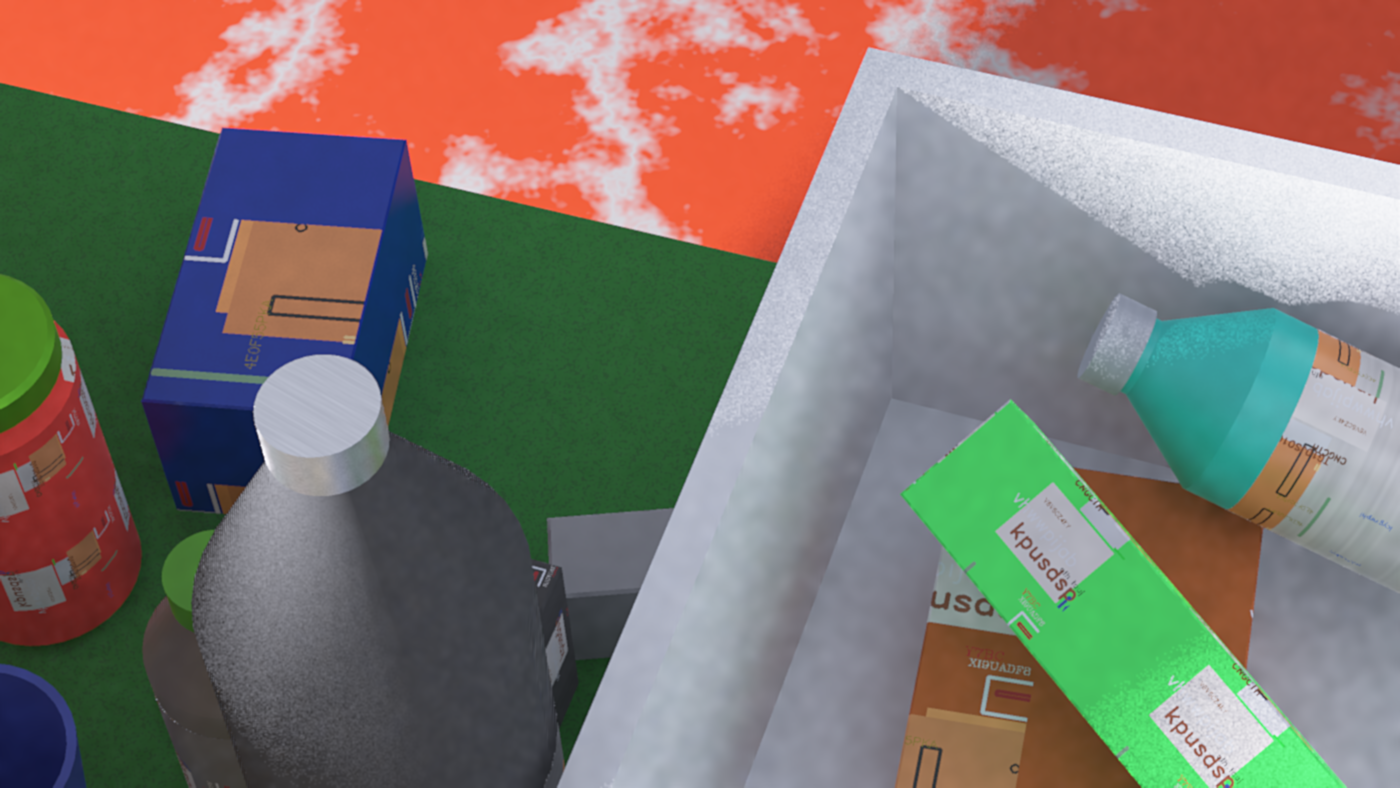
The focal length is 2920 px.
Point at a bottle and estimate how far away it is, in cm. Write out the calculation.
Position in the image: (1267, 423)
Edge pixels: (1225, 508), (1312, 327)
Size in pixels = sqrt((1312 - 1225)^2 + (508 - 327)^2) = 201 px
Physical size ≈ 6.3 cm
Distance from the camera = focal length * physical size / size in pixels = 2920 * 6.3 / 201 = 91.5 cm
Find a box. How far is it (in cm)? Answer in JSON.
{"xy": [280, 293], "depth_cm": 102.1}
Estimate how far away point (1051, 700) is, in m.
0.911
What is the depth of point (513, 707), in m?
0.754
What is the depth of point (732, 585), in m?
0.871
